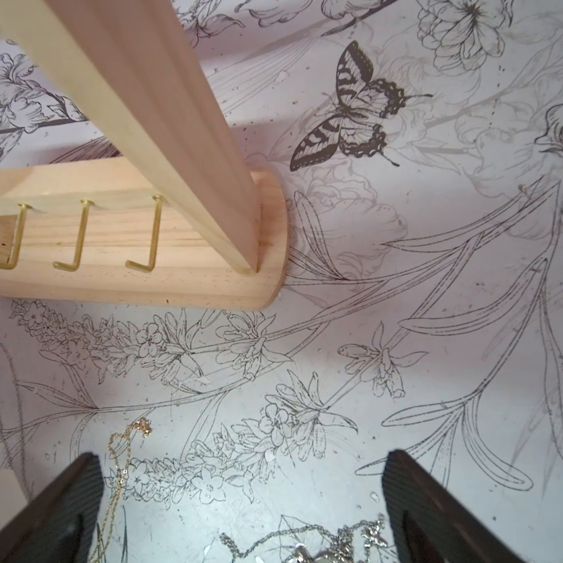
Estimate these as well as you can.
L/R of the light wooden ladder-like rack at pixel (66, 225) w.r.t. gripper: Left.
the light wooden ladder-like rack above/below tool axis (wrist cam): 1.3 centimeters up.
remaining stroke from the gripper tips to the light wooden ladder-like rack: 18.4 centimeters.
